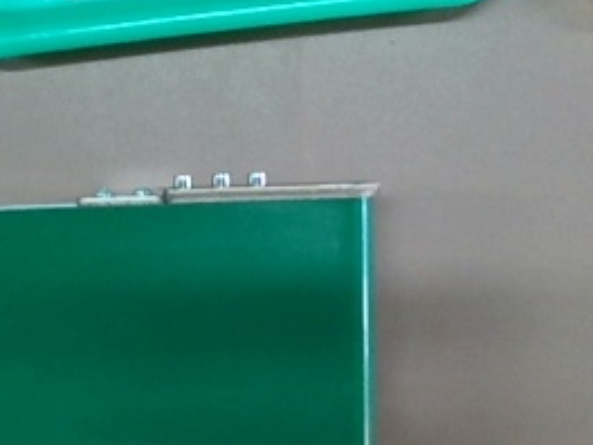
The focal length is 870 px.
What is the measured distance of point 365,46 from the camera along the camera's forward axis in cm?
39.5

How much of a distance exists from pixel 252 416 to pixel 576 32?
21.9cm

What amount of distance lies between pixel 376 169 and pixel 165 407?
0.145 m

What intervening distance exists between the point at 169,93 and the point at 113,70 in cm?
2.7

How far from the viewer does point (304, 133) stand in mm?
399

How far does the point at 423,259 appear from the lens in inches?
15.91

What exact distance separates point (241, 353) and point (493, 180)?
14.5cm

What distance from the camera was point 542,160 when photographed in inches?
15.73

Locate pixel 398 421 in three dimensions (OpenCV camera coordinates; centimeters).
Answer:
(4.9, 9.6, 41.1)

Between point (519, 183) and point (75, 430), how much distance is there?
0.223 metres

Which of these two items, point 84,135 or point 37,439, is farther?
point 84,135

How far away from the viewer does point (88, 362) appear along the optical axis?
33.6cm

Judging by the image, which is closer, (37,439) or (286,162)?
(37,439)

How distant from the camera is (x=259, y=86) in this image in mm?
397

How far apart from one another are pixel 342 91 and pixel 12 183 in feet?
0.513

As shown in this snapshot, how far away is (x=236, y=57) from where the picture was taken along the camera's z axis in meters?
0.395

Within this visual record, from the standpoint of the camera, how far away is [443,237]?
0.403m

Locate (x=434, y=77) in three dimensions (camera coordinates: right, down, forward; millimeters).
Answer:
(61, -63, 396)

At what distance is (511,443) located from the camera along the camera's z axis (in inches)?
16.24

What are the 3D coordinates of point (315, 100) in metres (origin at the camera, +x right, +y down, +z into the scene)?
(0.008, -0.054, 0.397)
